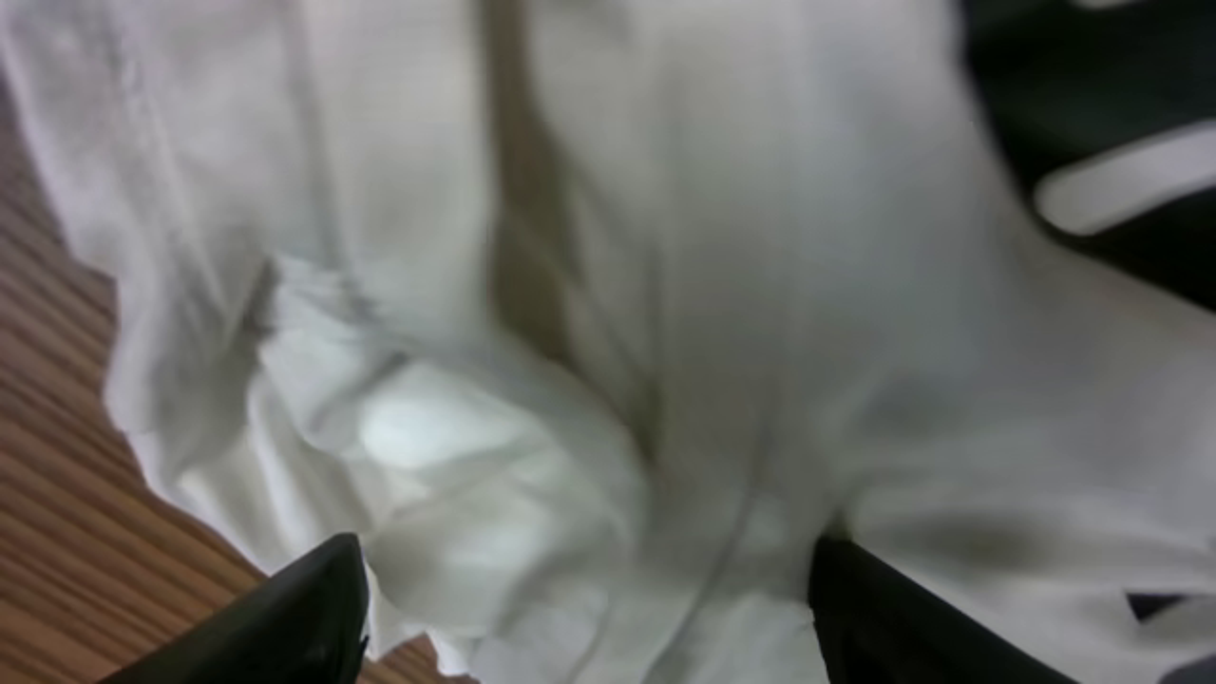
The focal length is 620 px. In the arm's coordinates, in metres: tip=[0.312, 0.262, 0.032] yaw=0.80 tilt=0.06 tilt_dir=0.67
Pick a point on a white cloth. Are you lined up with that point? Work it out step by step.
White cloth: pixel (627, 342)
Where the gripper would land: (596, 498)
Offset right in the picture ≈ 0.006 m
Offset up in the picture ≈ 0.028 m
Picture right, in the arm's axes = (cos(yaw), sin(yaw)) = (cos(0.80), sin(0.80)) = (0.697, 0.717)
Picture up, in the arm's axes = (-sin(yaw), cos(yaw)) = (-0.717, 0.697)
Move = offset right × picture right + offset up × picture up = 0.006 × (0.697, 0.717) + 0.028 × (-0.717, 0.697) = (-0.016, 0.024) m
Target = tip + move = (0.312, 0.262) + (-0.016, 0.024) = (0.296, 0.286) m
Length of the move = √((-0.016)² + 0.024²) = 0.029 m
Lined up (within 0.02 m)? 0.029 ≥ 0.02, so no
